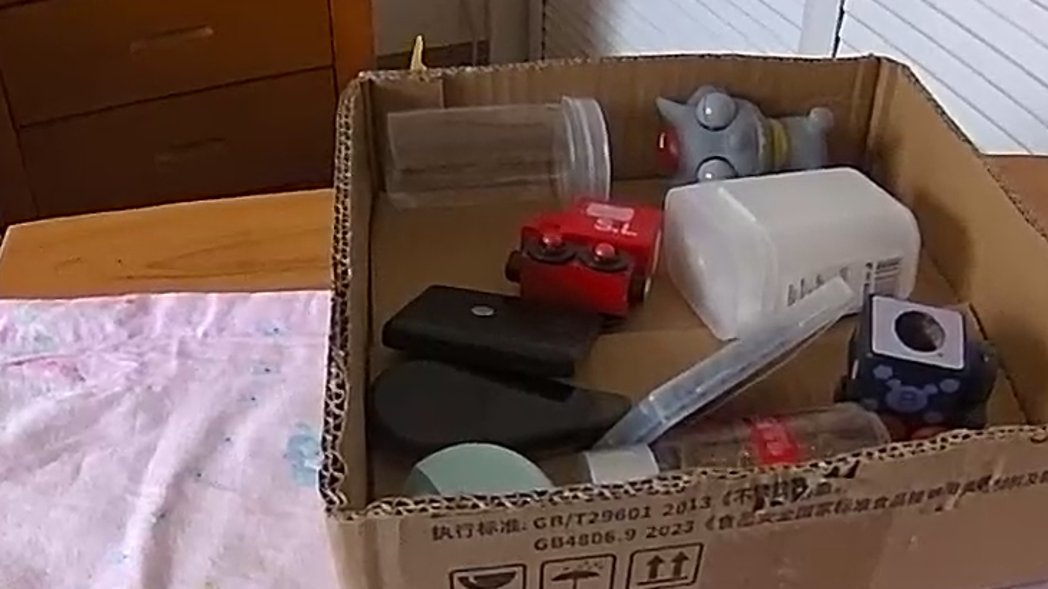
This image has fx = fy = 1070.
Operator: Which way should a wrist camera swing, right or left, to re-center its view from the wooden nightstand near (167, 42) to the red toy car near (589, 255)?
Robot: Right.
Operator: In the horizontal range covered by the wooden nightstand near (167, 42) and the red toy car near (589, 255), is the red toy car near (589, 255) at the left or right end?
Robot: Right.
Operator: If you cropped rows off the bottom of the photo one at a time, which of the wooden nightstand near (167, 42) or the red toy car near (589, 255) would disappear first?
Robot: The red toy car.
Operator: Cutting a taut straight cable from the camera to each object, which object, the wooden nightstand near (167, 42) or the red toy car near (589, 255), gets the shorter cable?
Robot: The red toy car.
